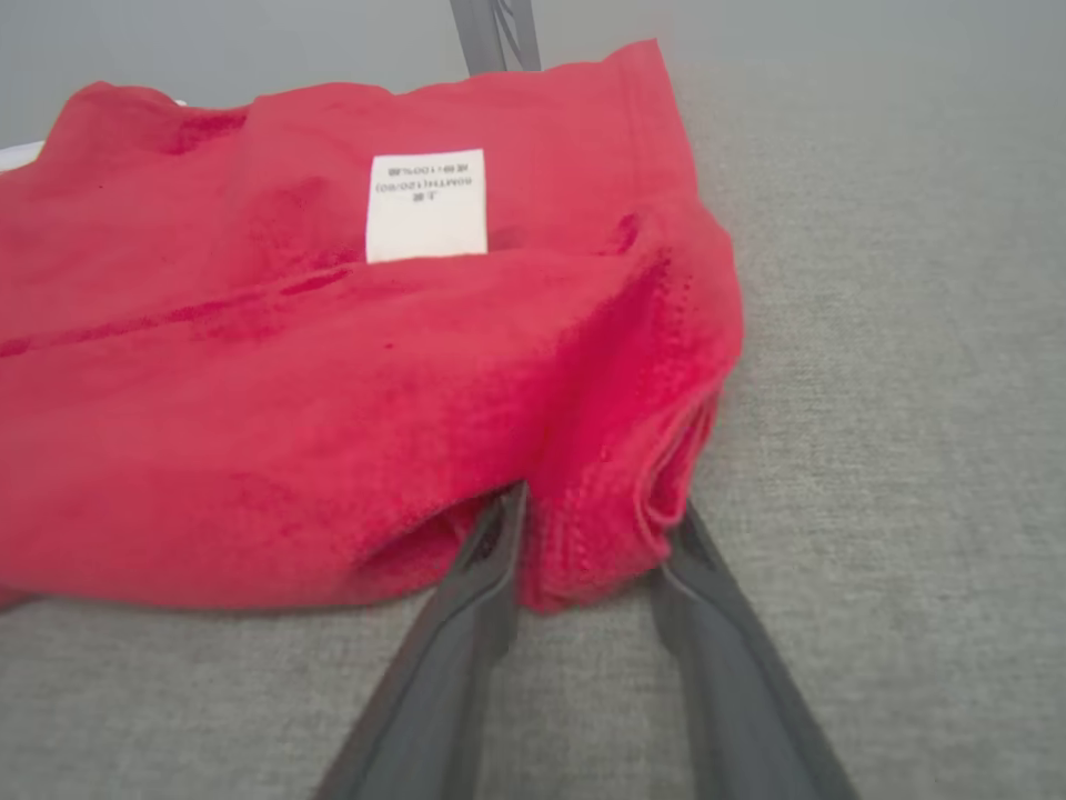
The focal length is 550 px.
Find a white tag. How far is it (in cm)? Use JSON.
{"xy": [429, 187], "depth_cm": 12.7}
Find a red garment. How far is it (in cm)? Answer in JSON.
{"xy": [207, 415], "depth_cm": 11.0}
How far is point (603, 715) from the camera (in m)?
0.085
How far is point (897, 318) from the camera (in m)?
0.123
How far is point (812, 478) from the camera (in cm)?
10.3
